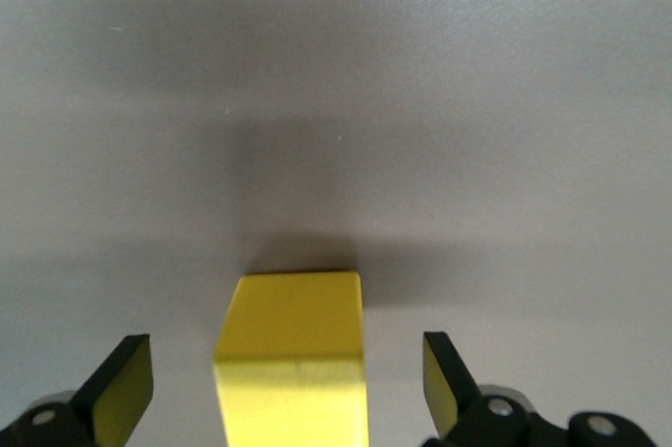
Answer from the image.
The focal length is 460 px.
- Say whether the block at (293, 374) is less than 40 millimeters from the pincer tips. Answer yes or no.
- Yes
